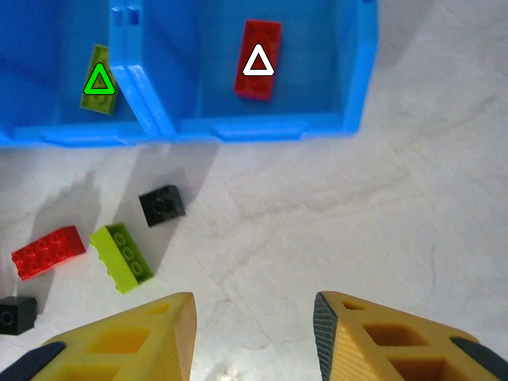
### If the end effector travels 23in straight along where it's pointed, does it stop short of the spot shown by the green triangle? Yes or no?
No.

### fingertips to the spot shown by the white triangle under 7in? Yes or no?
No.

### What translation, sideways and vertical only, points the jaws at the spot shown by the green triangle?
5.9in to the left and 1.5in up.

